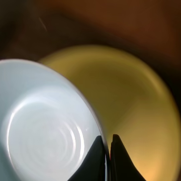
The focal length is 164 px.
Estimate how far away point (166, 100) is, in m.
0.18
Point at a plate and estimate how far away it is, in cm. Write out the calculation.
Position in the image: (147, 110)
Endpoints: (81, 45), (179, 170)
Size in pixels = √((179 - 81)² + (170 - 45)²) = 159 px
True size ≈ 18.4 cm
Distance from the camera = focal length · true size / size in pixels = 164 · 18.4 / 159 = 19.0 cm
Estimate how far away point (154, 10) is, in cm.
22.1
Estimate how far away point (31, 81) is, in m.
0.13
